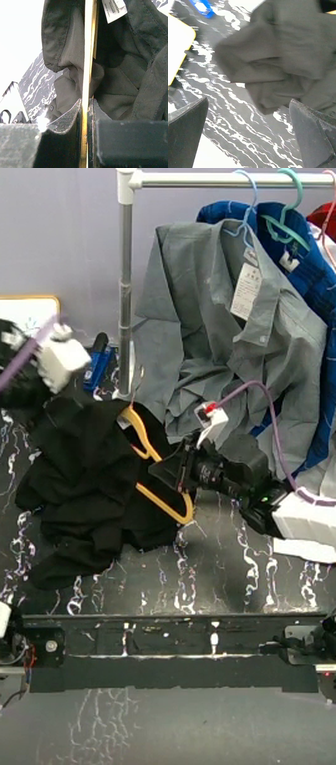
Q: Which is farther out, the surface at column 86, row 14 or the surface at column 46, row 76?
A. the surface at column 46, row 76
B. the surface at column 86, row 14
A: A. the surface at column 46, row 76
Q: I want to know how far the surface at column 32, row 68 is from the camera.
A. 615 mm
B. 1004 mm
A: A. 615 mm
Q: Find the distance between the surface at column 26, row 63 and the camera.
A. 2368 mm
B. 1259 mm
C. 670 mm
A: C. 670 mm
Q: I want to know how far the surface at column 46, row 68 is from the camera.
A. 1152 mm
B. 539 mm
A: B. 539 mm
